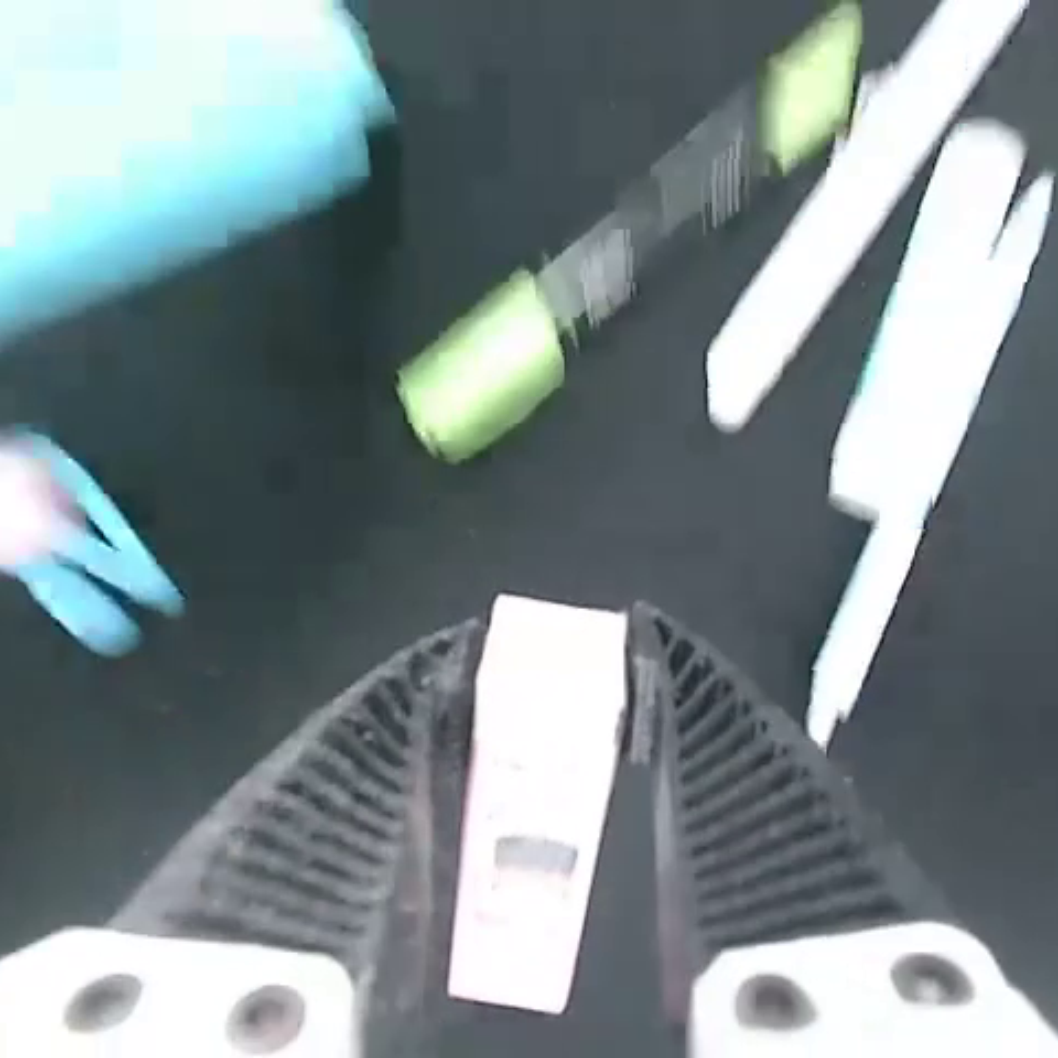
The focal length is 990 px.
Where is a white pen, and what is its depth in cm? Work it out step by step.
Pixel: (911, 109)
Edge pixels: (820, 178), (883, 220)
Apparent size = √((883 - 820)² + (220 - 178)²) = 76 px
True size ≈ 1.9 cm
Depth = focal length × true size / apparent size = 990 × 1.9 / 76 = 24.8 cm
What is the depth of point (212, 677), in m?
0.232
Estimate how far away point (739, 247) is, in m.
0.243
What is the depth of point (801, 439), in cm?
25.2
